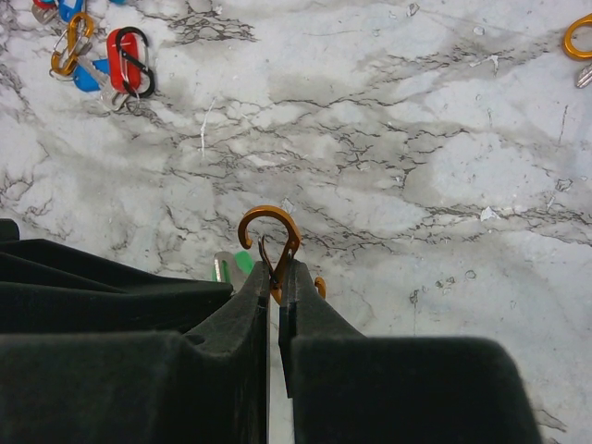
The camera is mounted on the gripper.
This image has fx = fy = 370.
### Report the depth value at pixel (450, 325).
approx. 22.1 centimeters

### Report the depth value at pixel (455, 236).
approx. 22.0 centimeters

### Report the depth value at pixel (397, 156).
approx. 22.7 centimeters

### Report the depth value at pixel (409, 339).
approx. 3.4 centimeters

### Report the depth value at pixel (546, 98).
approx. 20.6 centimeters

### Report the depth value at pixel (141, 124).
approx. 27.1 centimeters

